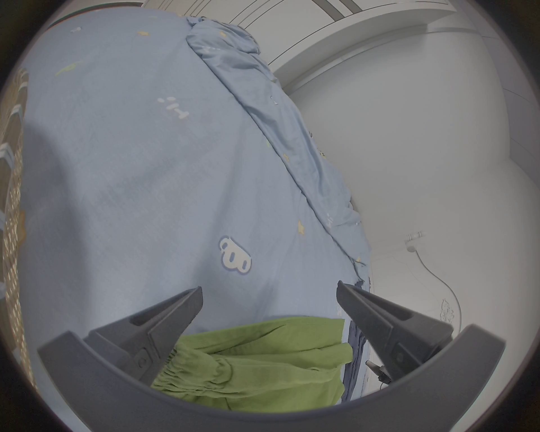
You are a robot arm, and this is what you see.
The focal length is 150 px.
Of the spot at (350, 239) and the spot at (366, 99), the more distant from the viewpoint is the spot at (366, 99).
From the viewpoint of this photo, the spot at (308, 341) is two hundred fourteen millimetres away.
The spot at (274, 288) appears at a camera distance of two hundred three millimetres.
